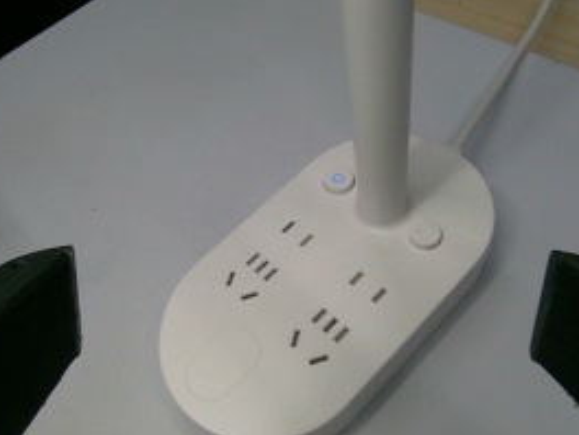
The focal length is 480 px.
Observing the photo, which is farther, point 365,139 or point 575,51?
point 575,51

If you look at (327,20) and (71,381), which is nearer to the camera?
(71,381)

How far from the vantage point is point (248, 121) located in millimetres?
330

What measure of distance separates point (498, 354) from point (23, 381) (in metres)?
0.200

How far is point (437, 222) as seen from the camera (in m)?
0.223

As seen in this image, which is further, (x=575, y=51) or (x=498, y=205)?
(x=575, y=51)

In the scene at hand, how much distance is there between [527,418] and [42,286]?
19.7cm

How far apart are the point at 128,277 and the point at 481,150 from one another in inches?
8.54

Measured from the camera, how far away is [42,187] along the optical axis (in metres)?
0.331

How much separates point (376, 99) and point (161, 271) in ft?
0.538

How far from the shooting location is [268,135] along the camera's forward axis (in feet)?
1.047

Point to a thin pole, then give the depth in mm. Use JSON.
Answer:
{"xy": [376, 84], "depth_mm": 162}

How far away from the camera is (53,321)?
0.079 metres

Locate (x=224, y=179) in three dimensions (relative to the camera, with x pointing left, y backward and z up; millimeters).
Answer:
(42, -303, 24)

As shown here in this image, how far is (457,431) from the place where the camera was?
7.88 inches

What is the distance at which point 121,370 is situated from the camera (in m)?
0.241

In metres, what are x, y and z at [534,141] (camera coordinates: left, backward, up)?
(-0.136, -0.277, 0.042)

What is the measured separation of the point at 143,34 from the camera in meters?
0.423
